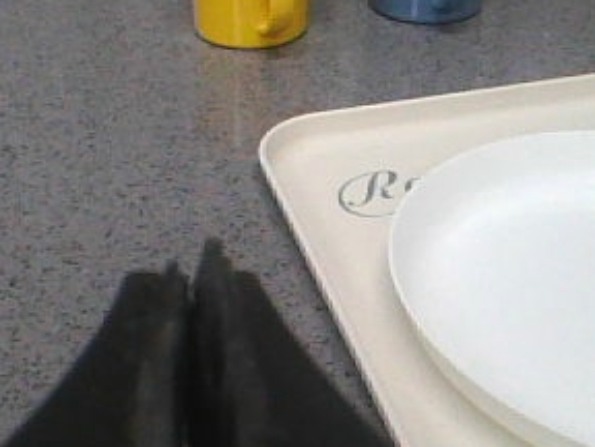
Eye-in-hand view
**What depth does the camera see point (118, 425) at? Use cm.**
8.4

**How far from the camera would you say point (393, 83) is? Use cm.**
53.8

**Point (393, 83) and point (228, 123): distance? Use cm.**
9.6

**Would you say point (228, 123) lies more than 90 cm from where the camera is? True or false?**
False.

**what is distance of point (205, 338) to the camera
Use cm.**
11.2

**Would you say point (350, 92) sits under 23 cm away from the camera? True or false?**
False.

